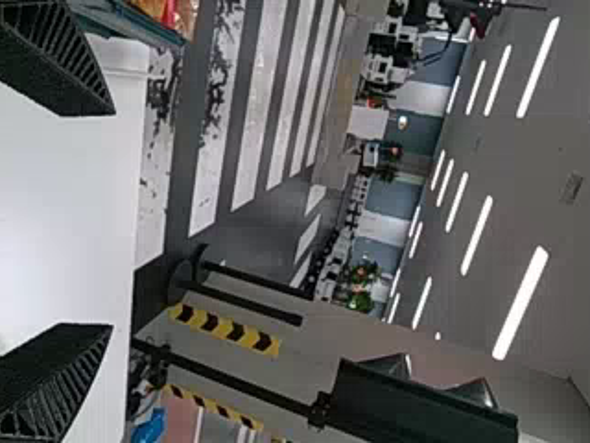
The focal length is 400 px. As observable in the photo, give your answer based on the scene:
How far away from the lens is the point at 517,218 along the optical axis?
15.731ft

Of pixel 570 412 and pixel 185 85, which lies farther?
pixel 570 412

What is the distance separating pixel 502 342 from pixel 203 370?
3.450 metres

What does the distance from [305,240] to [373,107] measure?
314.5cm

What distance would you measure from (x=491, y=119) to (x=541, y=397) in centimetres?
599.8

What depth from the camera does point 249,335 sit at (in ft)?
8.473

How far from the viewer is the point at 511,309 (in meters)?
4.128

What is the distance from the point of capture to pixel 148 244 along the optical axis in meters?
2.201

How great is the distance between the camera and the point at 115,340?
2.350 feet

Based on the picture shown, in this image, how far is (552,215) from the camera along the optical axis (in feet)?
12.939

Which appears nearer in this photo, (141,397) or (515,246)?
(141,397)

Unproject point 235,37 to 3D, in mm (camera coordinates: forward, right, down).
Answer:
(2567, -394, -1198)

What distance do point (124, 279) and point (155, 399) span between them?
2345mm

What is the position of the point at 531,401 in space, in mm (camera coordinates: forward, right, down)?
(2585, 1440, 1103)

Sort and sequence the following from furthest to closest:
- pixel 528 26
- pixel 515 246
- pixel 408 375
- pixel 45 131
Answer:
pixel 528 26
pixel 515 246
pixel 408 375
pixel 45 131

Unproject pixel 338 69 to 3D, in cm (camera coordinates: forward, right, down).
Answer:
(629.7, 65.7, -237.4)

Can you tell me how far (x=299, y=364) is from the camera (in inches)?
100.82

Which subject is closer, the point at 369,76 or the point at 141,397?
the point at 141,397

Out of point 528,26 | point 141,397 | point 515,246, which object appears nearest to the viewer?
point 141,397

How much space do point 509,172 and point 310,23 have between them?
333.6 cm

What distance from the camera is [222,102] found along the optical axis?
2638 millimetres

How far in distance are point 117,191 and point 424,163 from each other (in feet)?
50.094

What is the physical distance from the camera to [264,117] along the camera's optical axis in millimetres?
3559
